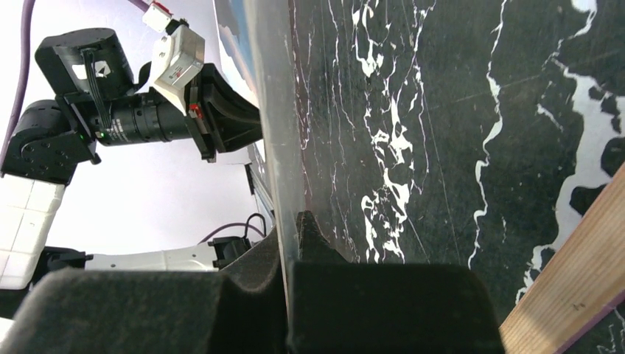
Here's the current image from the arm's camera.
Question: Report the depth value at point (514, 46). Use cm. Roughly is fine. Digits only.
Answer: 11

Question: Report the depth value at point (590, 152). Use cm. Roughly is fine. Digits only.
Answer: 10

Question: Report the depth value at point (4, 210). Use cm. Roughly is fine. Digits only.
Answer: 34

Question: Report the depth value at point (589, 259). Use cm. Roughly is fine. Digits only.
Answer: 10

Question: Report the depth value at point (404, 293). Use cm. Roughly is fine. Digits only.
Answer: 3

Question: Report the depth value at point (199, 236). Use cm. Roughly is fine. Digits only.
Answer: 91

